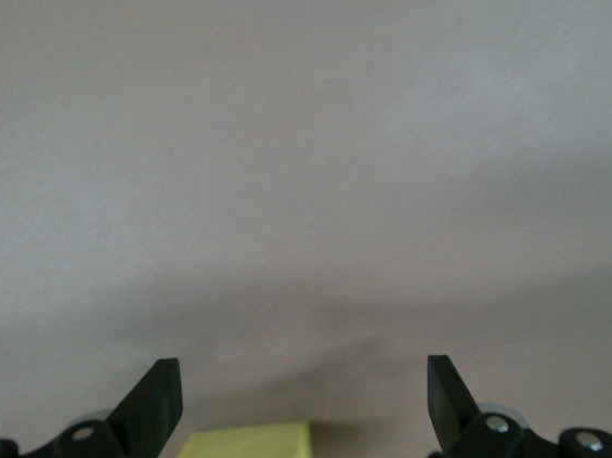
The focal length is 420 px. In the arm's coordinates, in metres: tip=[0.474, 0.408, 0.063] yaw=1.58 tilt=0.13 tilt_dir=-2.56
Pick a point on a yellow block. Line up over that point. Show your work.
Yellow block: at (270, 445)
Spot straight below the gripper: (322, 316)
Gap right in the picture ≈ -0.025 m
Gap up in the picture ≈ -0.060 m
Picture right, in the arm's axes = (cos(yaw), sin(yaw)) = (cos(1.58), sin(1.58)) = (-0.009, 1.000)
Picture up, in the arm's axes = (-sin(yaw), cos(yaw)) = (-1.000, -0.009)
Move = gap right · picture right + gap up · picture up = -0.025 · (-0.009, 1.000) + (-0.060) · (-1.000, -0.009) = (0.060, -0.024) m
New position = tip + move = (0.474, 0.408) + (0.060, -0.024) = (0.534, 0.384) m
Distance to move = √(0.060² + (-0.024)²) = 0.065 m
Lined up to begin with (within 0.02 m)? 0.065 ≥ 0.02, so no
